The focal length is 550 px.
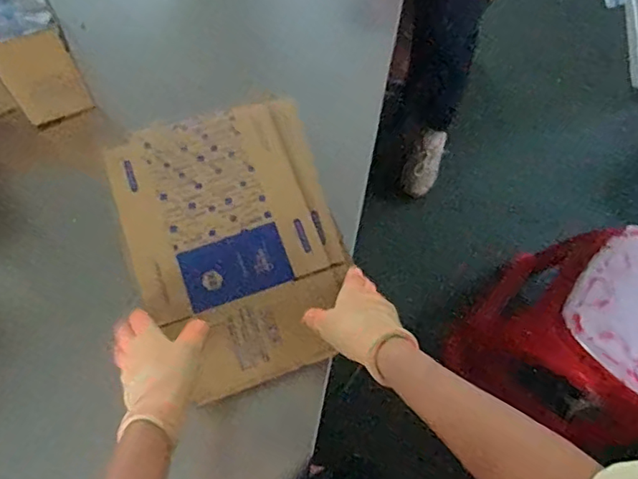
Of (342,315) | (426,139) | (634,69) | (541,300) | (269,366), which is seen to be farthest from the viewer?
(634,69)

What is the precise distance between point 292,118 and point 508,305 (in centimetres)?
76.5

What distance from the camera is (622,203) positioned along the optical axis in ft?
5.91

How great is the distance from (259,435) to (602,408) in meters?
0.60

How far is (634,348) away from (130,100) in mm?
962

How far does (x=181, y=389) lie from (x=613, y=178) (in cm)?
179.2

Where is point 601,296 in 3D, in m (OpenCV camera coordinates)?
(0.494, 0.100, 0.959)

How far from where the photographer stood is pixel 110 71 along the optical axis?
0.93m

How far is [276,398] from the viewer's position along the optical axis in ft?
2.61

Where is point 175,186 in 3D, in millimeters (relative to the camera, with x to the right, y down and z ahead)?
(-173, -63, 660)

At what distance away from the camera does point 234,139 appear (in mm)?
683

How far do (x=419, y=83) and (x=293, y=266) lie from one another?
86.0 cm

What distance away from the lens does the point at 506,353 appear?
3.824 ft

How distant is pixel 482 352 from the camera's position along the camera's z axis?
4.134 ft

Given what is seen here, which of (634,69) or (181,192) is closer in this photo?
(181,192)

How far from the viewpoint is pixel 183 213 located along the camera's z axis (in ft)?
2.13

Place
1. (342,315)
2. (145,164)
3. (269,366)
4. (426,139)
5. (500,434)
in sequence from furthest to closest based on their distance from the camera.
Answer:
1. (426,139)
2. (145,164)
3. (269,366)
4. (342,315)
5. (500,434)

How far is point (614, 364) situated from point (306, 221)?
0.65 metres

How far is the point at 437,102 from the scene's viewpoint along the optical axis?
1372 millimetres

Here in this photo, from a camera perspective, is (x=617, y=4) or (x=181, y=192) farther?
(x=617, y=4)

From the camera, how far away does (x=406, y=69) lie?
1.31 m

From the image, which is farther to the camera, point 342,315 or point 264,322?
point 264,322

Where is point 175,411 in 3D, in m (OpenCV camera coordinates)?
(-0.121, 0.145, 0.462)
